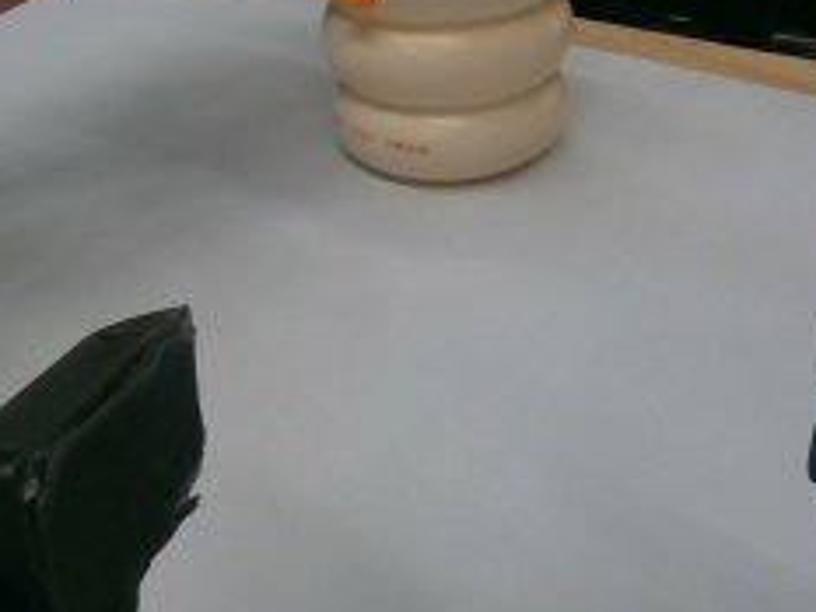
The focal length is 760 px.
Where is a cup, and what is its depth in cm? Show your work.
Location: (450, 19)
Edge pixels: (323, 36), (569, 36)
Span in pixels = 569 - 323 = 246 px
Actual span ≈ 9.5 cm
Distance = focal length × actual span / span in pixels = 760 × 9.5 / 246 = 29.3 cm
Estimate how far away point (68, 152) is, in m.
0.357
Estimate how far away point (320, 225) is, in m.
0.296
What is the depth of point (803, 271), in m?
0.258
